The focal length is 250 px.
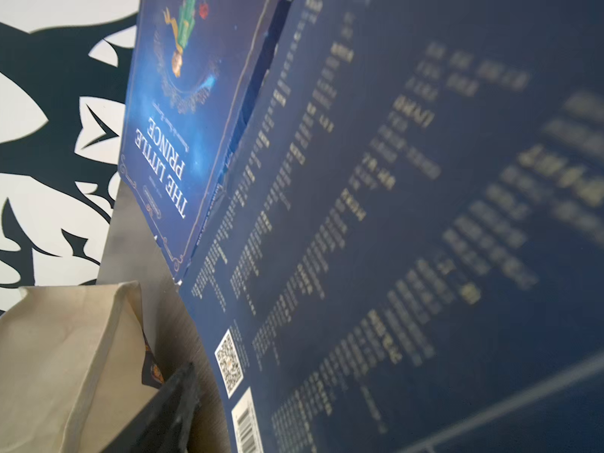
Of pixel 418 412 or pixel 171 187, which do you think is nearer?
pixel 418 412

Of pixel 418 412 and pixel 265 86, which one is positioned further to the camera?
pixel 265 86

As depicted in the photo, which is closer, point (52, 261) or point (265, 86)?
point (265, 86)

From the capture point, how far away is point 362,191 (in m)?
0.090

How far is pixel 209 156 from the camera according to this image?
15.5cm

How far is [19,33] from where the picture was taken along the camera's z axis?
0.315 m

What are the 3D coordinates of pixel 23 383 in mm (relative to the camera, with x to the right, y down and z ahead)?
(-278, 146, 239)

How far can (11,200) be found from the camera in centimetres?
45.1

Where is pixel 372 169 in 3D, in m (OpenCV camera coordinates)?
(0.024, -0.018, 0.088)

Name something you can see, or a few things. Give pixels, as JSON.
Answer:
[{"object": "books", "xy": [412, 236]}]

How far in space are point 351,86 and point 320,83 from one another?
0.016 meters

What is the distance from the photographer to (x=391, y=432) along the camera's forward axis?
0.269 feet

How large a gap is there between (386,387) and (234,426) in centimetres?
9.9

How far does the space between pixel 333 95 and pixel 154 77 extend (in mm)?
163

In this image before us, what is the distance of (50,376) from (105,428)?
0.273ft

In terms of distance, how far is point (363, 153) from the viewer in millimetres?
90

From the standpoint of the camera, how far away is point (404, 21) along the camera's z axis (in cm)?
7.9

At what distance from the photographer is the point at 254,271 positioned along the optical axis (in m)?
0.132
